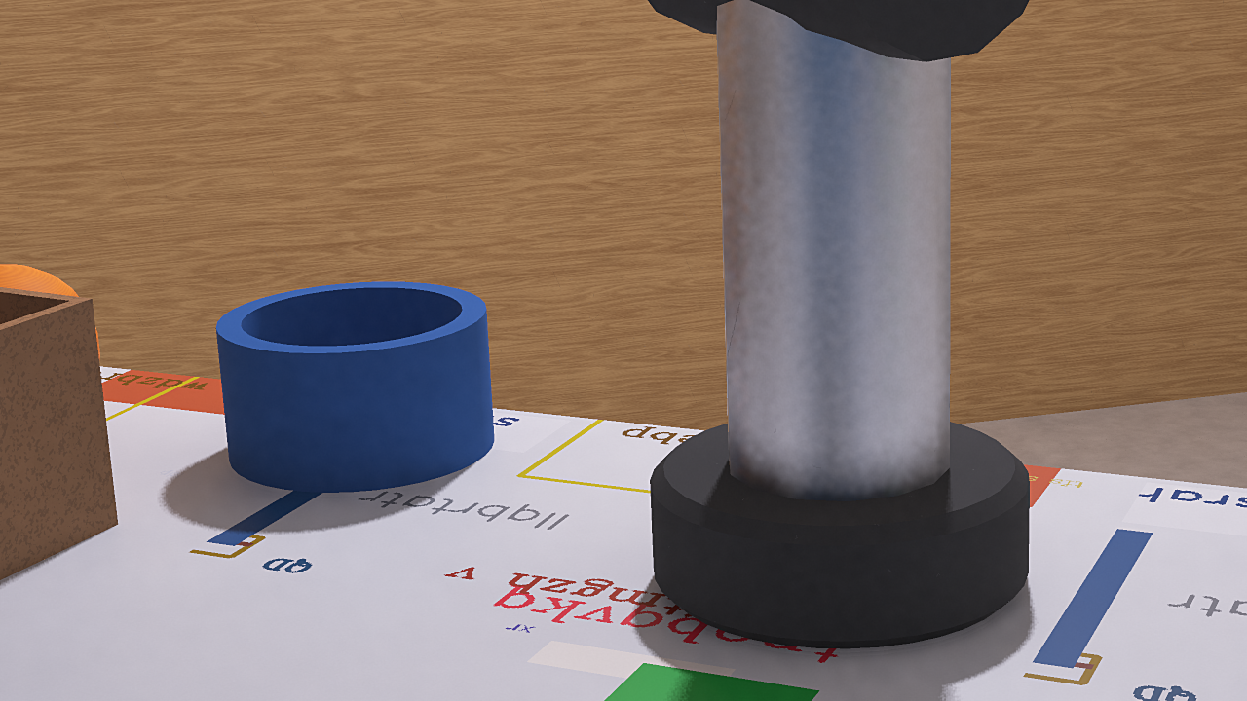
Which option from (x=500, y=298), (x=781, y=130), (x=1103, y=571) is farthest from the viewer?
(x=500, y=298)

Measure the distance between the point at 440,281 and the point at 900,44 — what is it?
2.943 meters

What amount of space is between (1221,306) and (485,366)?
3.231 meters

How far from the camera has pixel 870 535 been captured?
21.64 inches

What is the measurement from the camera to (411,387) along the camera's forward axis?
2.270ft

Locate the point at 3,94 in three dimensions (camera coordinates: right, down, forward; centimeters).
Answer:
(-94.7, -39.1, 321.5)

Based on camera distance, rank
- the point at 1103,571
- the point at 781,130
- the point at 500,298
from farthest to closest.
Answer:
the point at 500,298, the point at 1103,571, the point at 781,130

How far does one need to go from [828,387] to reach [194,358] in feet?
9.588

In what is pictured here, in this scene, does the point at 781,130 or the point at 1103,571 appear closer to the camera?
the point at 781,130

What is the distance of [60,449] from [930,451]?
10.55 inches

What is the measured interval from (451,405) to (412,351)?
0.026m

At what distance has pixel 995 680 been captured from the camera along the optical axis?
53.9cm

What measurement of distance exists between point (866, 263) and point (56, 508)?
0.880 feet

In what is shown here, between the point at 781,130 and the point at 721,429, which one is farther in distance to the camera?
the point at 721,429

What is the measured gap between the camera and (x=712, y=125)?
3466mm

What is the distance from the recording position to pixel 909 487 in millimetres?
573

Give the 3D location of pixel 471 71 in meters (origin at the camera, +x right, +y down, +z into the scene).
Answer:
(-0.243, -0.445, 3.358)

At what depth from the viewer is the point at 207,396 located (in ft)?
2.643

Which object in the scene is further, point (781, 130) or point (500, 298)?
point (500, 298)

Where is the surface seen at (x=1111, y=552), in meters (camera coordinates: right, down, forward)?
(0.143, 0.059, 0.618)

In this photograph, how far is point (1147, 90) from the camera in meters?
3.614

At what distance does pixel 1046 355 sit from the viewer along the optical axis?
3708mm

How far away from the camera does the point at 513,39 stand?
11.020 ft
